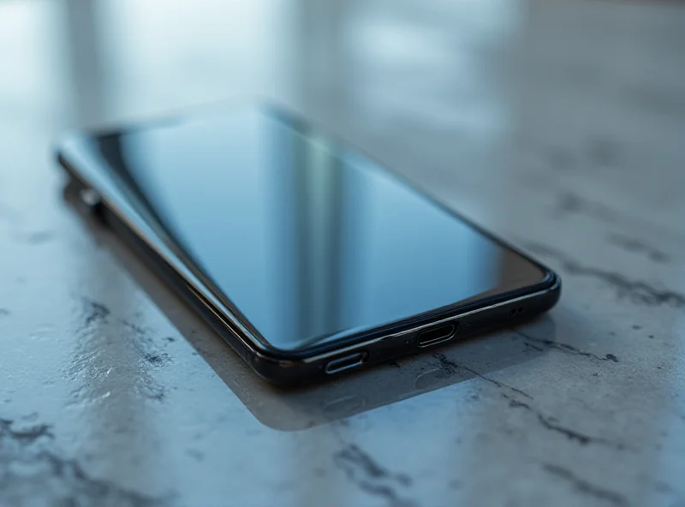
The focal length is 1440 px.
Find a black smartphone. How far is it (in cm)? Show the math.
Position in the image: (298, 241)
Opposite edges: (58, 152), (545, 310)
Size in the image = sqrt((545 - 58)^2 + (310 - 152)^2) = 512 px
Actual size ≈ 11.5 cm
Depth = focal length * actual size / size in the image = 1440 * 11.5 / 512 = 32.3 cm
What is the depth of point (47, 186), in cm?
38.3
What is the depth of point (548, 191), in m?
0.386
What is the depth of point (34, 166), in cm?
39.7
